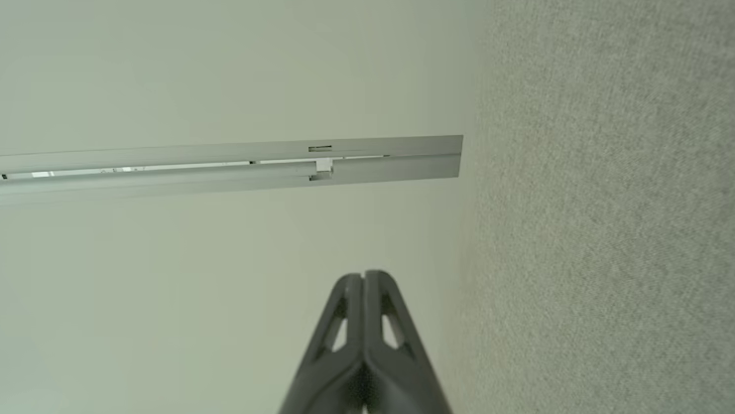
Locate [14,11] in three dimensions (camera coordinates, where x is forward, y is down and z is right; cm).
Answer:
(60.1, -24.5, -44.0)

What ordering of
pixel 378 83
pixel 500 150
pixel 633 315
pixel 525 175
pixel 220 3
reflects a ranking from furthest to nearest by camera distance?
pixel 378 83
pixel 220 3
pixel 500 150
pixel 525 175
pixel 633 315

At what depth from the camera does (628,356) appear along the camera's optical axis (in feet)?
0.640

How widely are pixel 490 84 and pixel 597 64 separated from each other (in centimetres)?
13.3

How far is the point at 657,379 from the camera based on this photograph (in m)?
0.180

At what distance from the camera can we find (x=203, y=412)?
0.994m

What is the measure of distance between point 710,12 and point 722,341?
102 mm

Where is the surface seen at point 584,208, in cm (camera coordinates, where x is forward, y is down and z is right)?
(22.5, 0.1, 9.8)

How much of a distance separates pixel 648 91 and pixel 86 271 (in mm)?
838

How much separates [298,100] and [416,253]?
0.337 metres

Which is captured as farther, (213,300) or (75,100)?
(213,300)

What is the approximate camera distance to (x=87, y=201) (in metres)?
0.725

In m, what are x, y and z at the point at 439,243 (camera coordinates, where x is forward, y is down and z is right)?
(0.858, 0.066, 0.127)

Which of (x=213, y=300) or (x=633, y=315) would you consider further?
(x=213, y=300)

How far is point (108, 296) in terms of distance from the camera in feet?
2.671

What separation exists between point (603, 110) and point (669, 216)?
57mm

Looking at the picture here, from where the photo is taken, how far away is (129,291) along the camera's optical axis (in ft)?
2.687

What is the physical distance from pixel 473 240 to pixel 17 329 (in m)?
0.837

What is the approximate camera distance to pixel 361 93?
71.6 cm

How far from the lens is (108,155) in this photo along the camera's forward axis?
0.705 meters

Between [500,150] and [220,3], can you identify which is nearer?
[500,150]

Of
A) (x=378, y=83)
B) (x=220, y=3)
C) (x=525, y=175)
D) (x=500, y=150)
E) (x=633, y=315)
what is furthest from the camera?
(x=378, y=83)

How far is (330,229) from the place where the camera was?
32.33 inches
